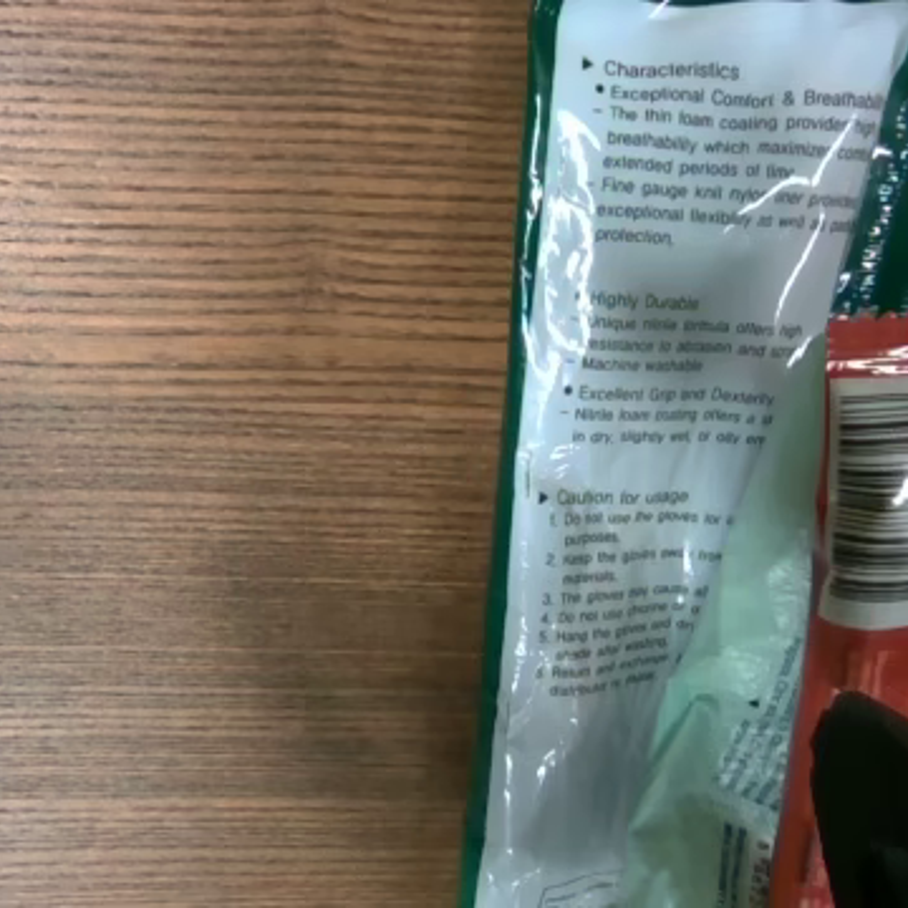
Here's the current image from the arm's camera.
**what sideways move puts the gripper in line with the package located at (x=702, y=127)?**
48 millimetres to the right

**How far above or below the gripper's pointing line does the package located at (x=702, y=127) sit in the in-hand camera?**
63 millimetres up

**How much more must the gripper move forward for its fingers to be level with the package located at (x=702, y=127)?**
63 millimetres

